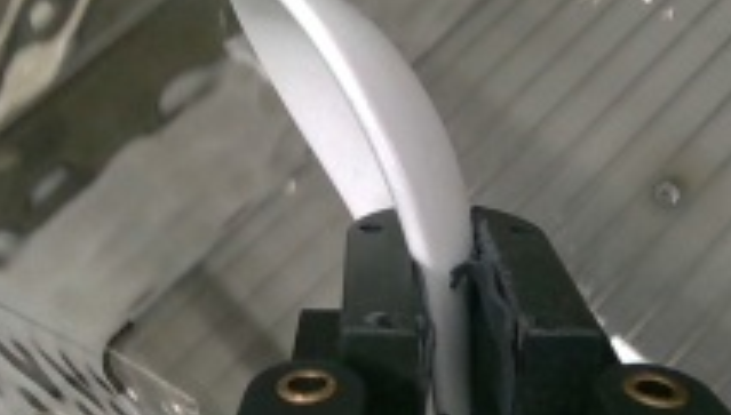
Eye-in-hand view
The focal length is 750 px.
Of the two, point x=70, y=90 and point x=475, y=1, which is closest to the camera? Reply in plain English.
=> Point x=70, y=90, by the look of it.
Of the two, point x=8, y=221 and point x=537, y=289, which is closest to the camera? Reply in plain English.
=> Point x=537, y=289, by the look of it.
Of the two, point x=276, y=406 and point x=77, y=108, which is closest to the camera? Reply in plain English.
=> Point x=276, y=406, by the look of it.
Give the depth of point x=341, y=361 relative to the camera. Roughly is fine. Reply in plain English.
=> Close to 8 cm.
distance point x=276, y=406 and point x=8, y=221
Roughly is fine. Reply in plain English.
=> They're about 9 cm apart.
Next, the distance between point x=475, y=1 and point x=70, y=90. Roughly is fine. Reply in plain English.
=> I get 12 cm.
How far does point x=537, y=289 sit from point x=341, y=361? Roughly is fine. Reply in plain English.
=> Around 2 cm.
